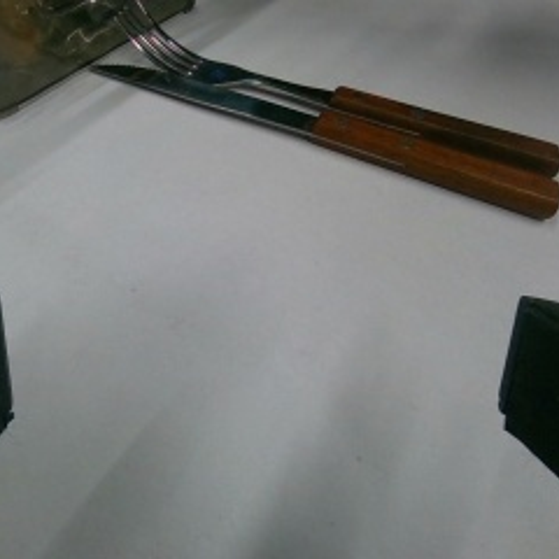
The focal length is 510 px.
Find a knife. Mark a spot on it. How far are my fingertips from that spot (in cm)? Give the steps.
Where the fingertips would meet: at (252, 312), depth ≈ 11.4 cm
Knife: at (501, 185), depth ≈ 19.6 cm
Ahead = object depth − fingertip depth = 19.6 − 11.4 = 8.2 cm
Right of the fingertips ≈ 10.5 cm
Down from the fingertips ≈ -4.4 cm
Straight-line distance = √(ahead² + right² + down²) = √(8.2² + 10.5² + (-4.4)²) = 14.0 cm
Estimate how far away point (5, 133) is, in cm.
20.5
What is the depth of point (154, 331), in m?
0.15
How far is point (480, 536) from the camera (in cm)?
12.6
